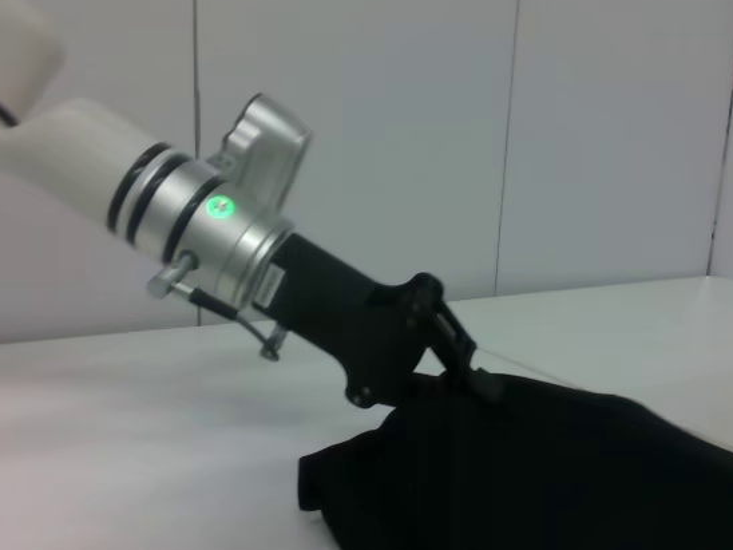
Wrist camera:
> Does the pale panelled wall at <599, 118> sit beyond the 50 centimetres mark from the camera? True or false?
true
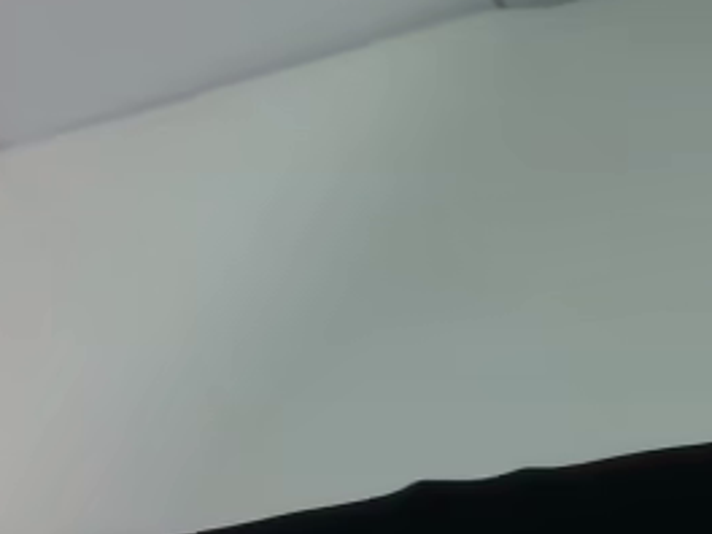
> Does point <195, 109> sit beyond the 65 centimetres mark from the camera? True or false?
true
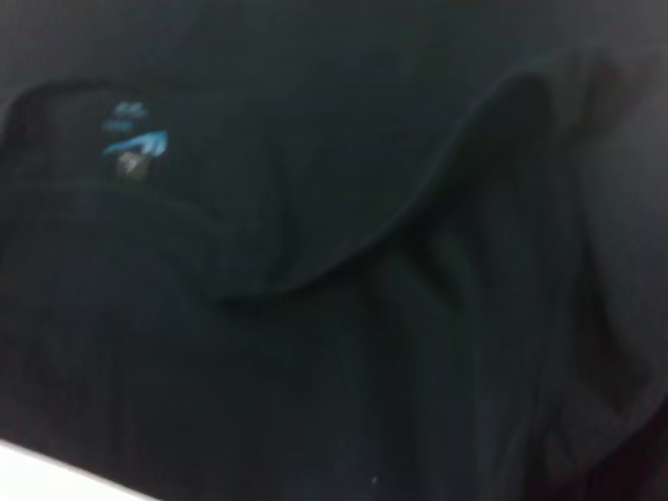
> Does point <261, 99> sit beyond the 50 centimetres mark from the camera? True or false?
false
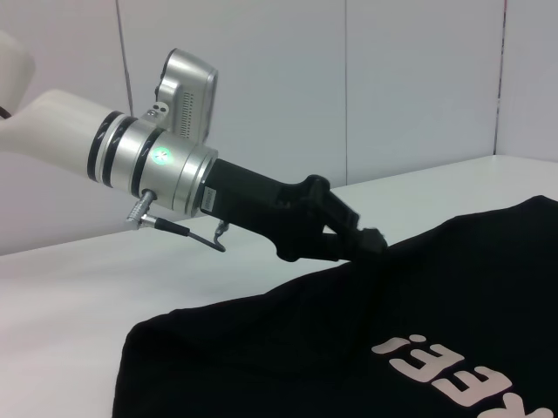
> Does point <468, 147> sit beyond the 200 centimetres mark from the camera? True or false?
false
